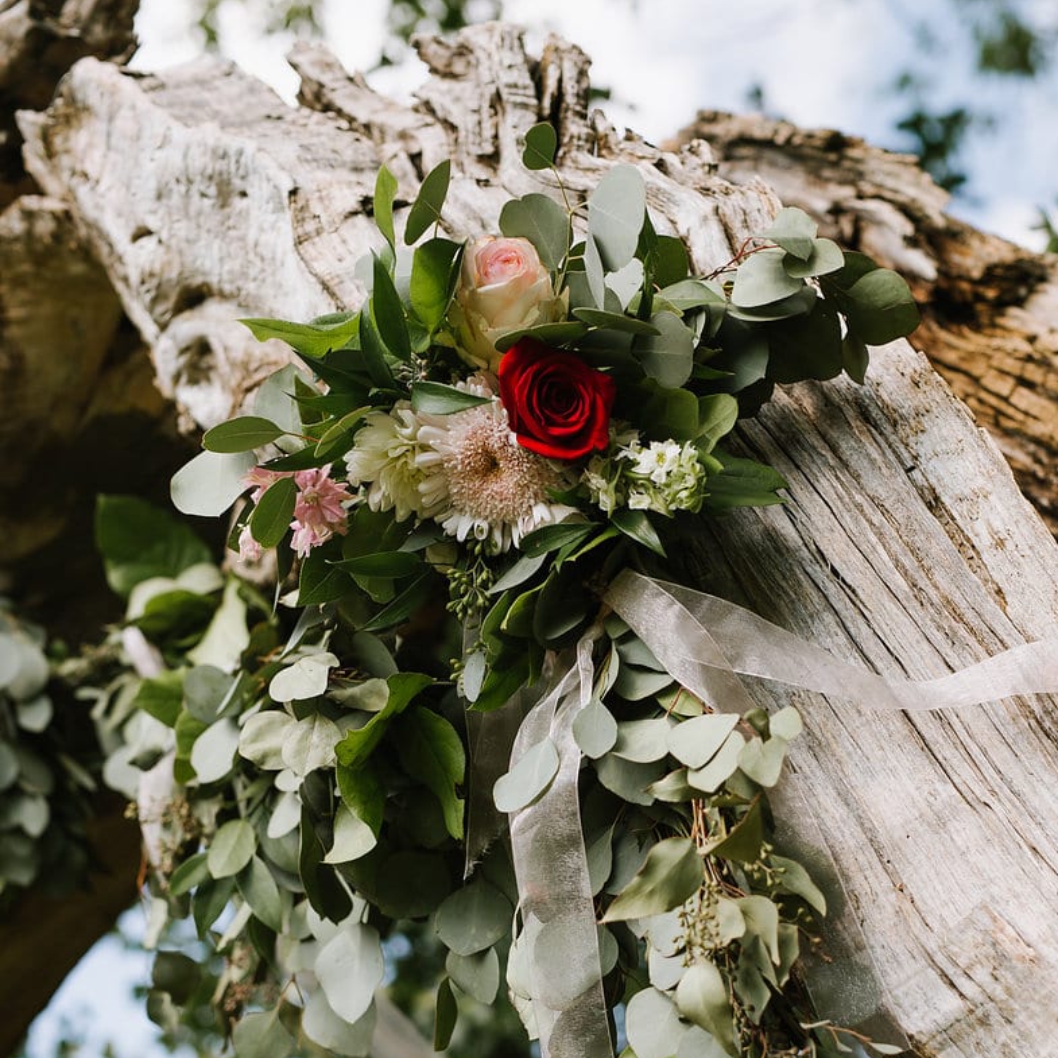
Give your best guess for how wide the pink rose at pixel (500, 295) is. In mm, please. A gripper closing on the pink rose at pixel (500, 295) needs an opening of about 49 millimeters.
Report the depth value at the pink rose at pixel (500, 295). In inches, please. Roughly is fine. Along the camera's viewing axis, the pink rose at pixel (500, 295) is 37 inches out.
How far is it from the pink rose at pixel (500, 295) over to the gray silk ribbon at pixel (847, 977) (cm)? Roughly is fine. The Euclidean distance from the pink rose at pixel (500, 295) to the gray silk ribbon at pixel (847, 977) measures 34 centimeters.
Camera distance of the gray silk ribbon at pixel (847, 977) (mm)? The z-distance from the camera to the gray silk ribbon at pixel (847, 977) is 897 millimeters.
